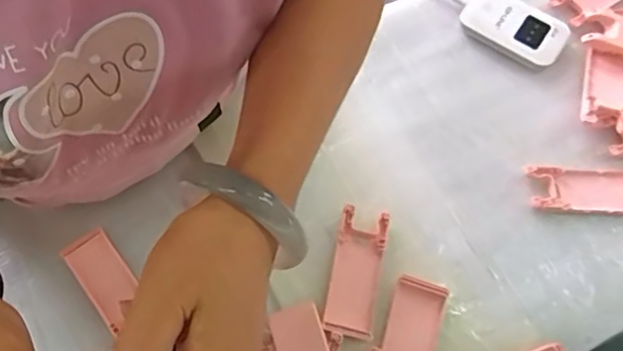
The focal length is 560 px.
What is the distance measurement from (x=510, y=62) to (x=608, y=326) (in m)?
0.25

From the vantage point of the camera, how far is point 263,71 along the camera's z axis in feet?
1.02

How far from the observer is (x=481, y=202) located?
0.51 metres

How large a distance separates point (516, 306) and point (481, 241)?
0.06 meters

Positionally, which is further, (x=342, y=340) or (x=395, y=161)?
(x=395, y=161)

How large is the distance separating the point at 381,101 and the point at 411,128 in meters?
0.04

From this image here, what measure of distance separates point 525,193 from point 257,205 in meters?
0.33

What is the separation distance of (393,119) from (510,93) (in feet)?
0.37

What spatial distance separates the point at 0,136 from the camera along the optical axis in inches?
9.37

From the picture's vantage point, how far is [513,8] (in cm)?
58.0

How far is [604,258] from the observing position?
497 mm

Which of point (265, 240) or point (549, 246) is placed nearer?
point (265, 240)

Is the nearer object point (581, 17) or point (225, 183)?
point (225, 183)

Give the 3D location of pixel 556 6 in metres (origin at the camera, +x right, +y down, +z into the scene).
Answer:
(0.235, -0.168, 0.596)

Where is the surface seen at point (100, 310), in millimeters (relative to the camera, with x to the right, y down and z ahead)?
(-172, 110, 435)

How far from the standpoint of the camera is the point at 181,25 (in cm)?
25.9

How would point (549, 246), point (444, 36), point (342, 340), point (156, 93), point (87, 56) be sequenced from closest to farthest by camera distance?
point (87, 56) < point (156, 93) < point (342, 340) < point (549, 246) < point (444, 36)

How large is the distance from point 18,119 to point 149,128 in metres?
0.08

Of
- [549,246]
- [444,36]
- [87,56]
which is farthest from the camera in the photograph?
[444,36]

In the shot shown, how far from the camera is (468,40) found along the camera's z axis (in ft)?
1.91

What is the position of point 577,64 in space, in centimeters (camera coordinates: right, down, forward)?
(24.5, -10.5, 57.2)

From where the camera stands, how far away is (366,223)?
0.48m

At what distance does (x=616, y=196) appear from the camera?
1.700 ft
